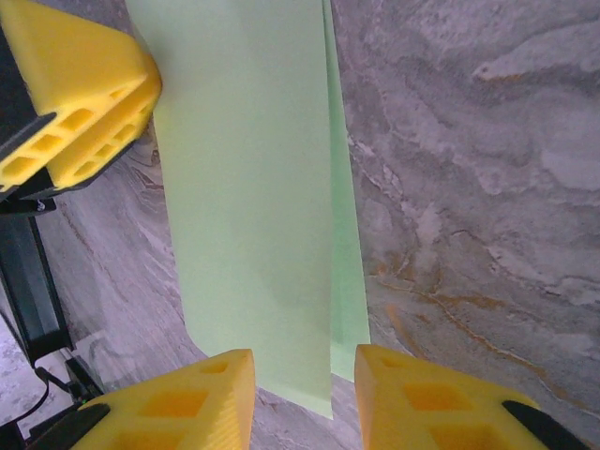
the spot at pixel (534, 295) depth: 73 millimeters
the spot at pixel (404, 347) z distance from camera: 100 millimeters
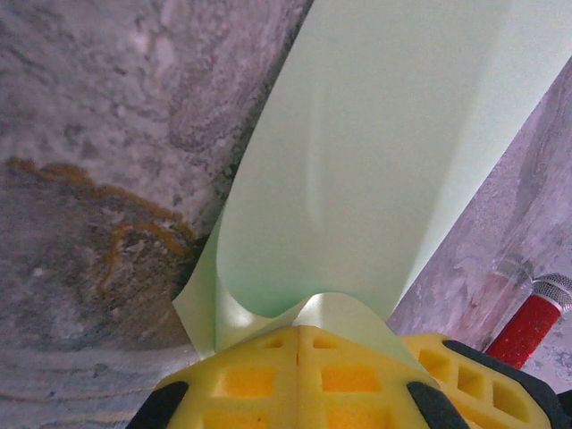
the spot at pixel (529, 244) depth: 301 millimeters
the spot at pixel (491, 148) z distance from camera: 123 millimeters
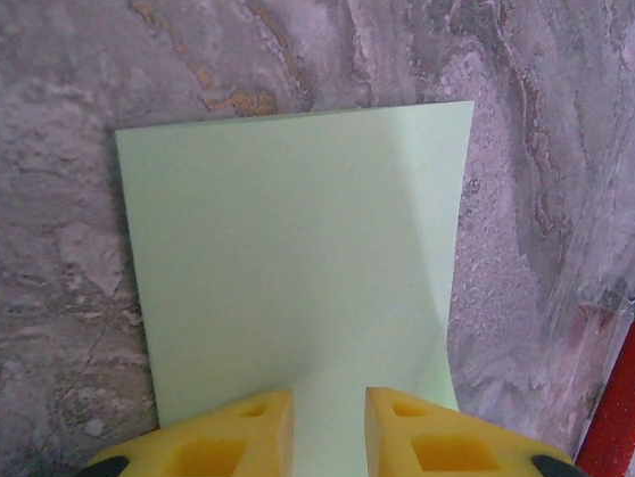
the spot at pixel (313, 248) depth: 89 millimeters
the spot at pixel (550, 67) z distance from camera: 160 millimeters
